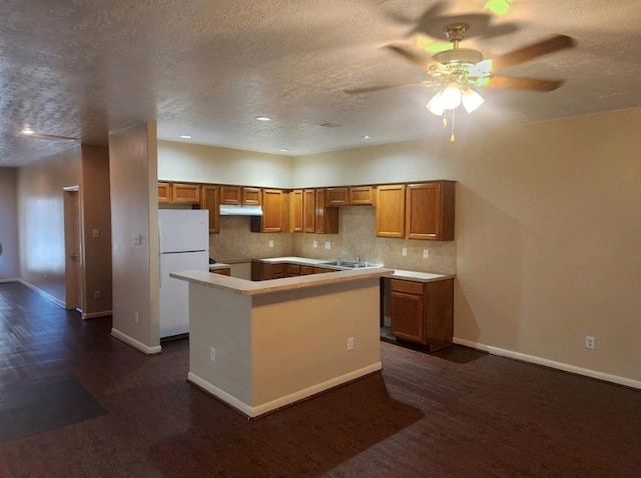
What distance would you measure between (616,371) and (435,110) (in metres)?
3.33

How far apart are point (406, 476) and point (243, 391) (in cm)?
142

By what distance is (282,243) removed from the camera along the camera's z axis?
25.3 ft

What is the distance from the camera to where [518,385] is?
4172 millimetres

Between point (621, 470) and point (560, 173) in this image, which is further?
point (560, 173)

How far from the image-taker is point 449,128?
5219mm

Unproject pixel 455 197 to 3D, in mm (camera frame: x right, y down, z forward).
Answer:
(1649, -509, 5445)

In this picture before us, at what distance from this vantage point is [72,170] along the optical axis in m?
6.85

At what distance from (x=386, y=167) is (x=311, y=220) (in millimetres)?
1518

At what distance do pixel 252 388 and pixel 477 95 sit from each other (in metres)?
2.61

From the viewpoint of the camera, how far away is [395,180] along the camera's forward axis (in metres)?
6.09

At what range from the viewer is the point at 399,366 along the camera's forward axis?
4.66 metres

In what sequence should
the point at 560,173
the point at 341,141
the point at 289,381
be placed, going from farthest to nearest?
1. the point at 341,141
2. the point at 560,173
3. the point at 289,381

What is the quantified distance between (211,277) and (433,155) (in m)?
3.29

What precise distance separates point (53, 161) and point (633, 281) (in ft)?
27.5

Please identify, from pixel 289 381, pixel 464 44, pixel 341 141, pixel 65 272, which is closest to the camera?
pixel 464 44

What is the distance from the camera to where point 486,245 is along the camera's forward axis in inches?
203

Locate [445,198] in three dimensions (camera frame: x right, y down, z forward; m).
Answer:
(1.48, -0.48, 5.28)

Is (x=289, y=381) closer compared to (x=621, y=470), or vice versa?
(x=621, y=470)

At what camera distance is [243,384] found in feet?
11.6

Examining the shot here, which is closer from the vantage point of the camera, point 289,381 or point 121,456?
point 121,456

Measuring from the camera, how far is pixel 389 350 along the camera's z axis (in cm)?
521

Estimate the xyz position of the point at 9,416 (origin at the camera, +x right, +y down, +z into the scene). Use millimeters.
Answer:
(-2428, 1388, 3473)
